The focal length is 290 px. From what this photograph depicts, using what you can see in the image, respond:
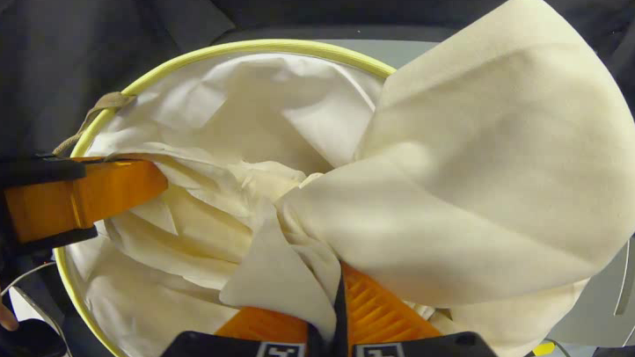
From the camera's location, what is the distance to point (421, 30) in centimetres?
70.1

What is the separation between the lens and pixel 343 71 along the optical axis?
0.183m

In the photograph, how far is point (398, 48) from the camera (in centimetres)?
70.8

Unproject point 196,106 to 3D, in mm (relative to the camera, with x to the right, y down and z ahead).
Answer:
(-107, -69, 224)

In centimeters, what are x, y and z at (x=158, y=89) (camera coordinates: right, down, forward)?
(-13.8, -8.2, 20.3)

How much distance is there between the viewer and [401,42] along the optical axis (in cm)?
71.4

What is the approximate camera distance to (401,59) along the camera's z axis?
2.268ft

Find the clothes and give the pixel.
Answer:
(467, 177)

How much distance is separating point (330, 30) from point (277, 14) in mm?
180

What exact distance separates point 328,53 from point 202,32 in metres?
0.816

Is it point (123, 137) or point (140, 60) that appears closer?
point (123, 137)

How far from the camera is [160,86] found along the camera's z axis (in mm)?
202

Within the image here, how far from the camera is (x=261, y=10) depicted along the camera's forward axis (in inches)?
28.37

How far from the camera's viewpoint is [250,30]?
803 mm

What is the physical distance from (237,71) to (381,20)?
727 millimetres

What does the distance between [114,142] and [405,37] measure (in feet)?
2.643

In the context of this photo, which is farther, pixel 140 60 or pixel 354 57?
pixel 140 60
